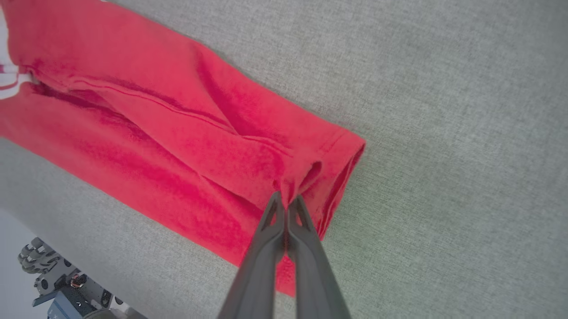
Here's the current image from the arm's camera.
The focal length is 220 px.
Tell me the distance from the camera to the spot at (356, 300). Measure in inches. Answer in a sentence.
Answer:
From the viewpoint of this photo, the spot at (356, 300) is 5.9 inches away.
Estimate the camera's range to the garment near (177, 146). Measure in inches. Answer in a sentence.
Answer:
The distance from the camera to the garment near (177, 146) comes out to 6.0 inches.
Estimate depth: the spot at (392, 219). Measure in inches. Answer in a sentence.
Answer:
The estimated depth of the spot at (392, 219) from the camera is 5.6 inches.
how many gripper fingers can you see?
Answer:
two
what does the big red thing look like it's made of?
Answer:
soft fabric
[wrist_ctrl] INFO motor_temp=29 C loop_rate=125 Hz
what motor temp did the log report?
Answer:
The log reported a motor temp of 29 C.
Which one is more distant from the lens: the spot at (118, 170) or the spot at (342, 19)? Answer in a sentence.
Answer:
Ranking the spot at (118, 170) and the spot at (342, 19) by depth, the farther comes out as the spot at (118, 170).
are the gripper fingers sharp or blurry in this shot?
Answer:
blurry, especially toward the bottom
